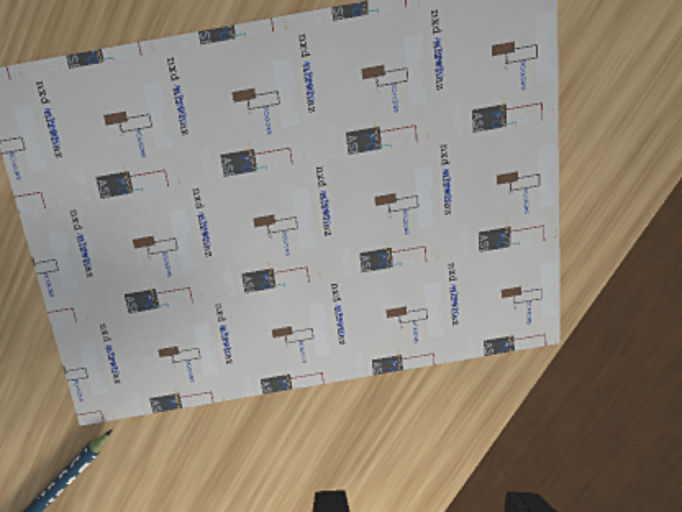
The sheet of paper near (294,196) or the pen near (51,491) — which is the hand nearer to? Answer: The sheet of paper.
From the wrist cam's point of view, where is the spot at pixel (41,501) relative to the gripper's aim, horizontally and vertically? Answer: Left: 16.5 cm, down: 18.0 cm.
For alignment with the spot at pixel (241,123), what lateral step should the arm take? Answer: Left: 3.9 cm.
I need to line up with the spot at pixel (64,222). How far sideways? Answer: Left: 13.7 cm.
